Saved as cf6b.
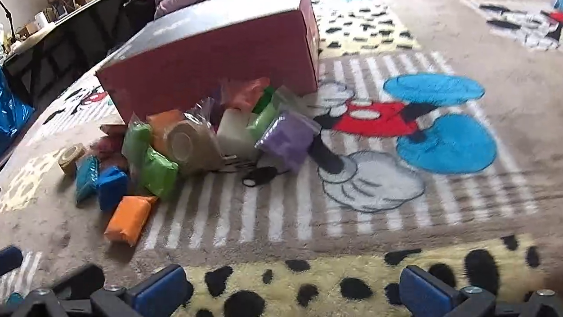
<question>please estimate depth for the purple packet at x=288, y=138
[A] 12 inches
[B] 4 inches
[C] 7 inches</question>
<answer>A</answer>
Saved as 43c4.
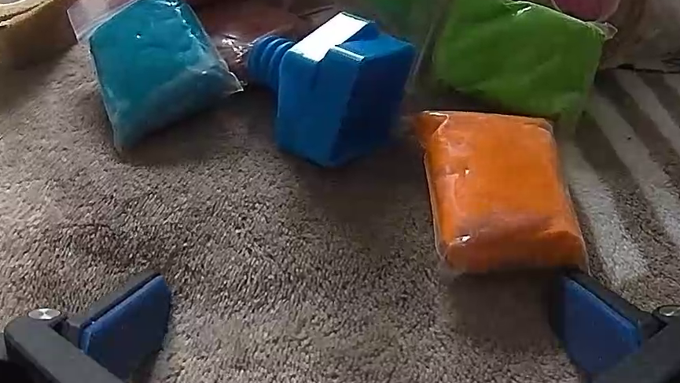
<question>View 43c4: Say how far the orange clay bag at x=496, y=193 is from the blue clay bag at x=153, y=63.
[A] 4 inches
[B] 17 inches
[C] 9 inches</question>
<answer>A</answer>
